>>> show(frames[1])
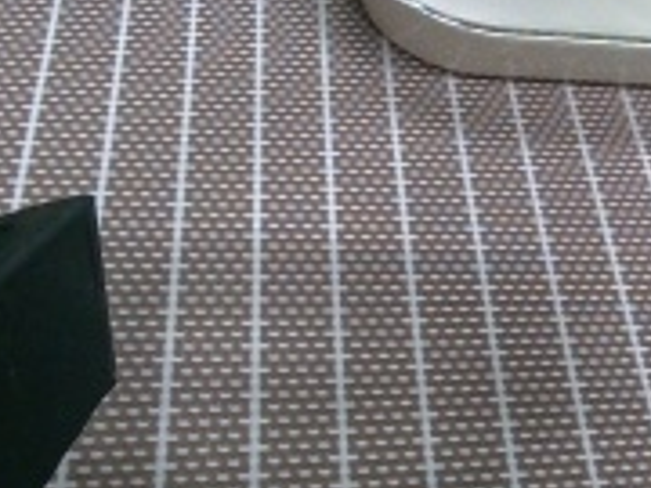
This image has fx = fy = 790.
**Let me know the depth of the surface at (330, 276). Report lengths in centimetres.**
13.3 cm

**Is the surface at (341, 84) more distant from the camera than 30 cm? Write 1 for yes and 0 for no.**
0

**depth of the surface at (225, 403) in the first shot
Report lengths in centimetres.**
12.1 cm

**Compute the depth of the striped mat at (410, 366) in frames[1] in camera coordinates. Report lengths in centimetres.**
12.6 cm

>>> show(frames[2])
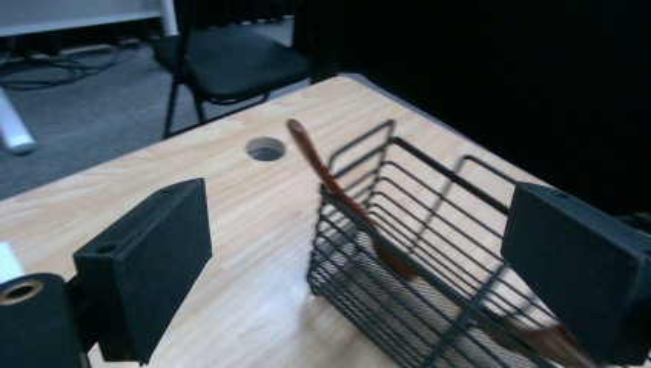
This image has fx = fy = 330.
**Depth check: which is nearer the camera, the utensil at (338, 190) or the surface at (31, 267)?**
the utensil at (338, 190)

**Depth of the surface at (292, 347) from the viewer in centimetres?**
25.0 cm

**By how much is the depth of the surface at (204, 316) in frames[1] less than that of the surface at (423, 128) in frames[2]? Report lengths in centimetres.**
37.8 cm

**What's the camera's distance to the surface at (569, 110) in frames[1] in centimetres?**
15.7 cm

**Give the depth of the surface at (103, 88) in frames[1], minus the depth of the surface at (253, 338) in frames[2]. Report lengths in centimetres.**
-10.3 cm

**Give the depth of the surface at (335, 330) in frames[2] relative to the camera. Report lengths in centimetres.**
26.4 cm

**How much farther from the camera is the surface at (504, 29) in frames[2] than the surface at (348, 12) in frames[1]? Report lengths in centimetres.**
90.4 cm

